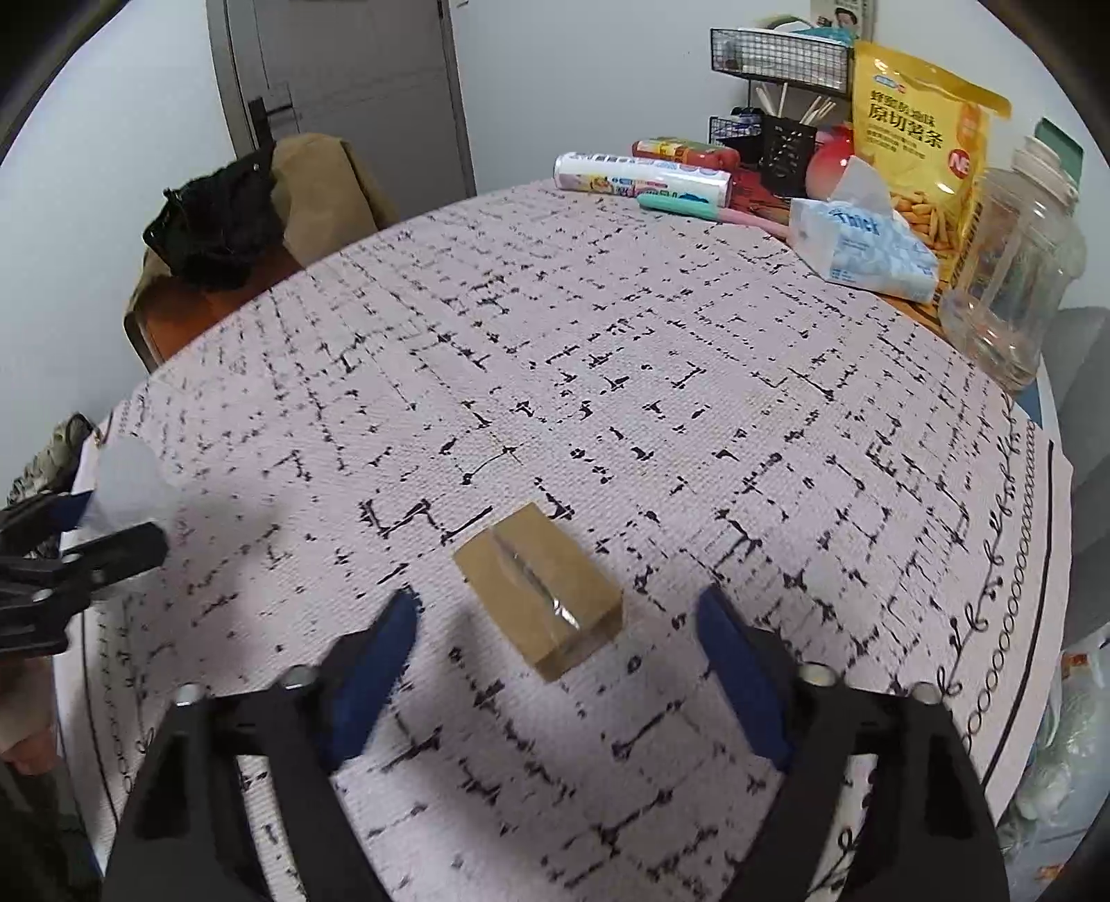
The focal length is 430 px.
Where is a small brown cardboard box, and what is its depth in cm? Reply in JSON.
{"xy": [537, 589], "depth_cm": 11.8}
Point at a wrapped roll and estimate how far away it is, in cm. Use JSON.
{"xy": [642, 181], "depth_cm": 36.7}
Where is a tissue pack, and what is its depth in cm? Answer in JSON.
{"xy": [859, 243], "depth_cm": 23.8}
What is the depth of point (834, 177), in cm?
34.4
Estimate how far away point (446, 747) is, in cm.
11.3
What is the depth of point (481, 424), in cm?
19.6
